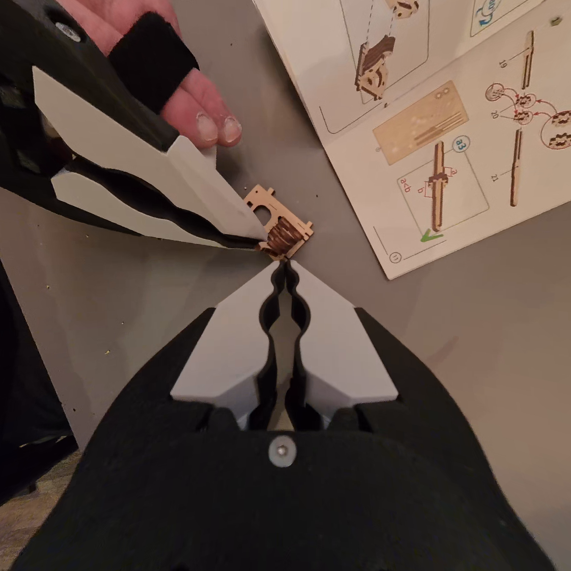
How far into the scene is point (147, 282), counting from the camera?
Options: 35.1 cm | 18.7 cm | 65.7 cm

18.7 cm

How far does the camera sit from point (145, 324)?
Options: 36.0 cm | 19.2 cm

19.2 cm

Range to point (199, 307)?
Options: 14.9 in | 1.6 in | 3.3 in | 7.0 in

7.0 in

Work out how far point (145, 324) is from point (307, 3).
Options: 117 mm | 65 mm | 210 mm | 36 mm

210 mm

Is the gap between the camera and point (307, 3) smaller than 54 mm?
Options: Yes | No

No

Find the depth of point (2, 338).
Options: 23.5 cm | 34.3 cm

23.5 cm

